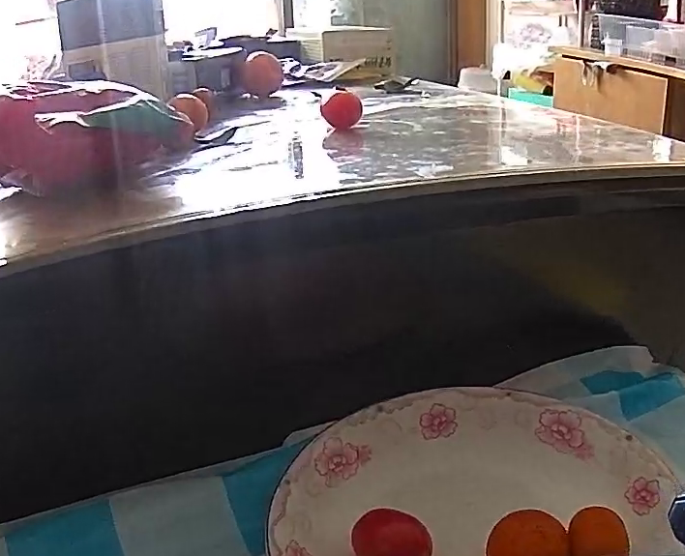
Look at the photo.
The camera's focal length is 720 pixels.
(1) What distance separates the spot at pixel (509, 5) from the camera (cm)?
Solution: 221.0 cm
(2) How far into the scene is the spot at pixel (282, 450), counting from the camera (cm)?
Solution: 34.0 cm
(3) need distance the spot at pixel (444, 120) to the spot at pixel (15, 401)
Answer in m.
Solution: 0.334 m
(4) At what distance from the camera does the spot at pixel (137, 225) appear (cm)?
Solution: 28.3 cm
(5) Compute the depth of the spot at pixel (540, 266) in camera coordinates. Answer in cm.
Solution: 37.7 cm
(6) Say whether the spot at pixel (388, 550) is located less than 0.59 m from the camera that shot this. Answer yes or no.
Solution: yes
